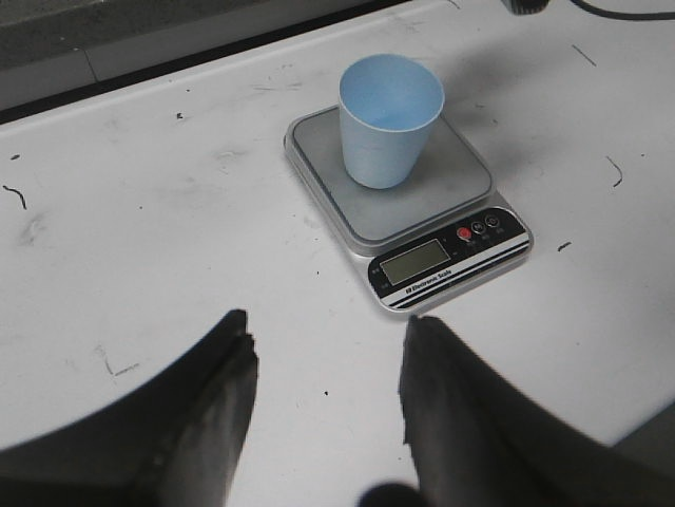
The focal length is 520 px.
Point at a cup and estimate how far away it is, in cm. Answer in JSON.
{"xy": [392, 97], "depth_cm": 40.6}
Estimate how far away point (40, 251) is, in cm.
41.8
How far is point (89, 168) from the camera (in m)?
0.466
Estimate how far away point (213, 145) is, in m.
0.488
